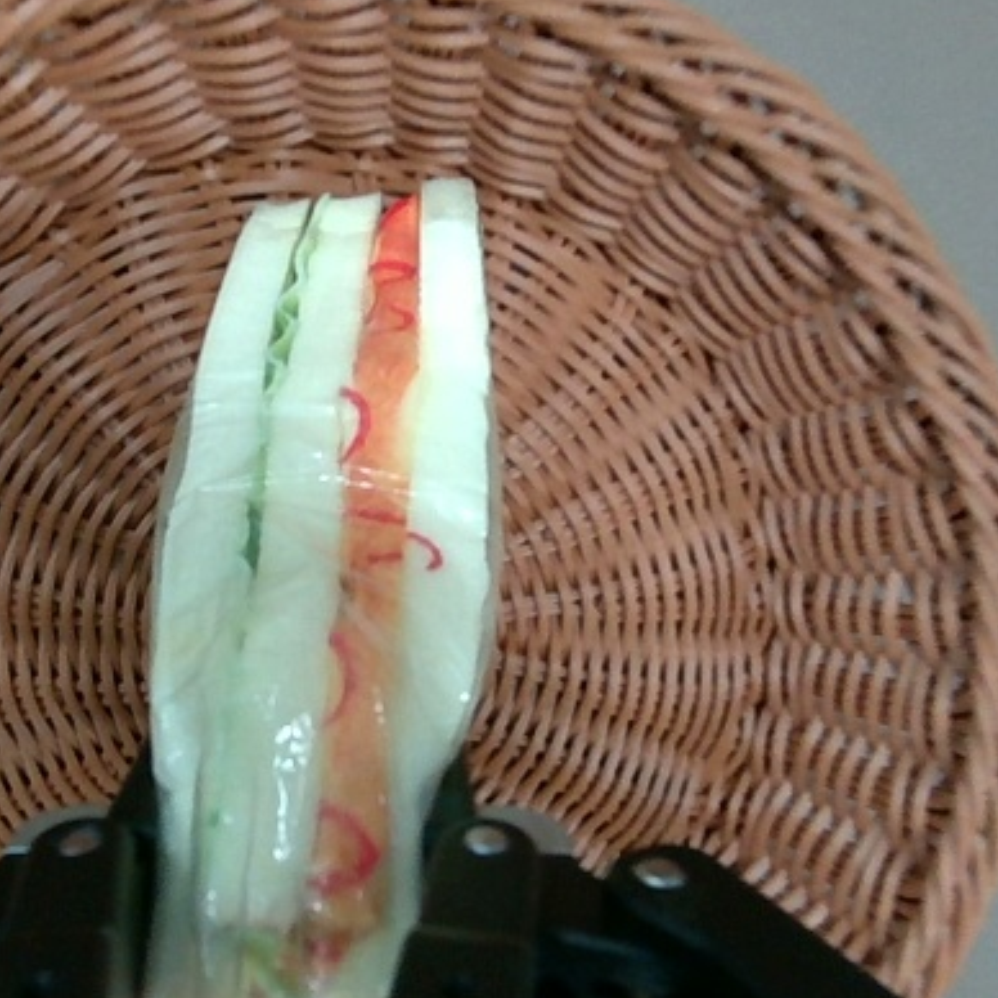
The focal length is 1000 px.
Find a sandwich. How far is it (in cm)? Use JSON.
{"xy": [325, 605], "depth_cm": 14.0}
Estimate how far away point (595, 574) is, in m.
0.24
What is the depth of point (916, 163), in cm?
24.3
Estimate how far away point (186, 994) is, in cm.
12.3
